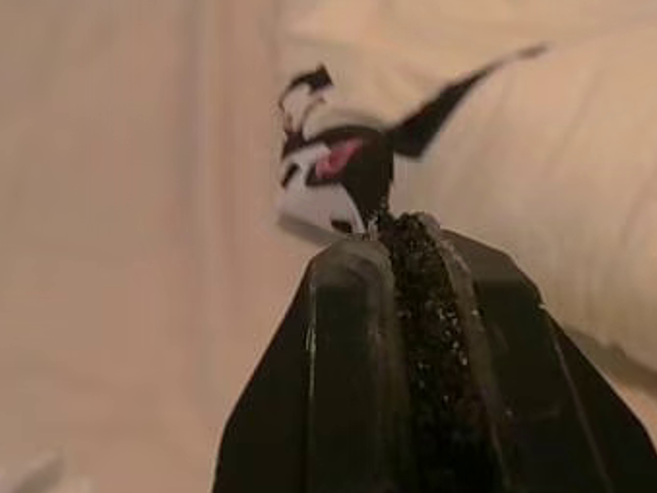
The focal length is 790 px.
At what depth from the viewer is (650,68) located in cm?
32.9

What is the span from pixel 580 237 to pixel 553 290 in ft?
0.096

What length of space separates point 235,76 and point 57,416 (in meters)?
0.247

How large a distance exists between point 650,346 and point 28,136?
1.279ft

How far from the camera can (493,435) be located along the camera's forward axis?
0.064 m

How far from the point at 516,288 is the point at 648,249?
9.74 inches

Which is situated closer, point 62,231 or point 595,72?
point 595,72

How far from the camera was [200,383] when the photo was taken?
0.384 metres

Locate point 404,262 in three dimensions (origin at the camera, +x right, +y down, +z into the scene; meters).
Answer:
(0.008, 0.002, 0.083)

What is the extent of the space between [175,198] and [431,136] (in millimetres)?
177

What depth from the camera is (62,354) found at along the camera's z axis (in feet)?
1.316

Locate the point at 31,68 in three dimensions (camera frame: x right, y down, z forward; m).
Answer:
(-0.211, -0.127, 0.547)

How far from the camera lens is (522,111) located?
0.329 metres

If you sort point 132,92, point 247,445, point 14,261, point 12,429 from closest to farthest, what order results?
point 247,445 → point 12,429 → point 14,261 → point 132,92

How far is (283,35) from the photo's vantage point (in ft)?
1.621

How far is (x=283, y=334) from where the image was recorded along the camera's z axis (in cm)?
8.0

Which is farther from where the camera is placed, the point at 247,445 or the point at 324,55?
the point at 324,55

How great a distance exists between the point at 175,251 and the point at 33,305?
0.080 metres

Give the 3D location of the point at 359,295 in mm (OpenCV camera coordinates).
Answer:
(3, 5, 78)

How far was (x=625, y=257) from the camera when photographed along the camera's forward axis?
30.8 cm

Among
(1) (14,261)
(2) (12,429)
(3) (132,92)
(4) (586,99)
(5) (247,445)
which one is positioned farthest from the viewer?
(3) (132,92)

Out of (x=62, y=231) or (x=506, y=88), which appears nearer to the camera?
(x=506, y=88)

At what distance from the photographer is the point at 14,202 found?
18.45 inches
